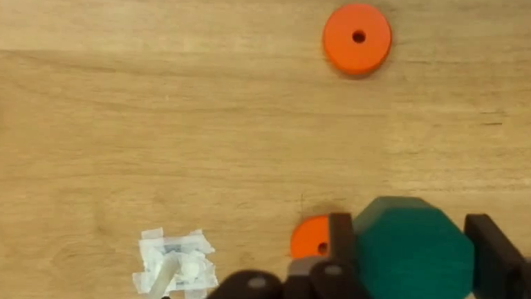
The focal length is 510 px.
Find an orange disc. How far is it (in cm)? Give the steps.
Location: (358, 28)
Opposite edges: (357, 3), (357, 75)
Span in pixels = 75 - 3 = 72 px
Physical span ≈ 3.8 cm
Depth = focal length · physical span / span in pixels = 510 · 3.8 / 72 = 26.9 cm
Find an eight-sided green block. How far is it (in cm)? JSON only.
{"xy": [413, 246], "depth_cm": 15.3}
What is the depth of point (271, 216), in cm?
29.3
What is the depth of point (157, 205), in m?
0.292
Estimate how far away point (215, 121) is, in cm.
28.7
